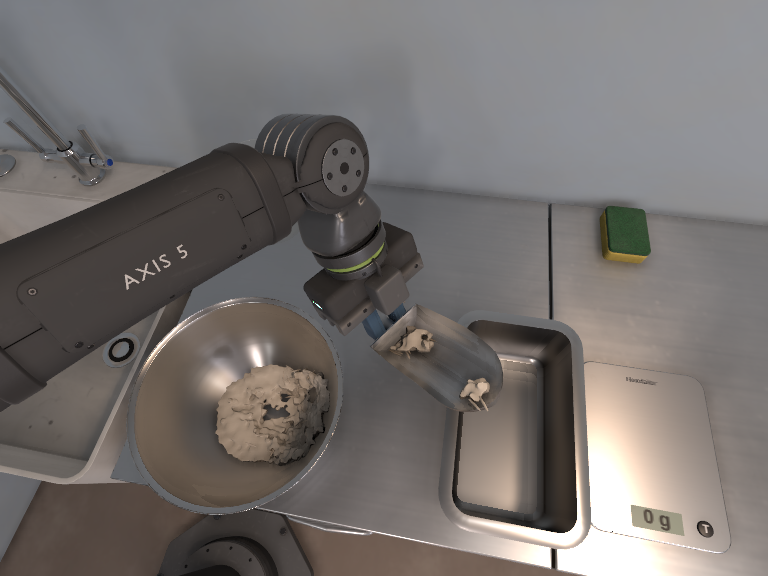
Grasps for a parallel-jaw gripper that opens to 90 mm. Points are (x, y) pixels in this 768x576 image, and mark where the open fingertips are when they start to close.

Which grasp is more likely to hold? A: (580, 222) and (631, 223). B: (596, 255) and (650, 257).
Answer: B

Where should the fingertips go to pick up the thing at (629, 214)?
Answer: [[595, 252], [651, 259]]

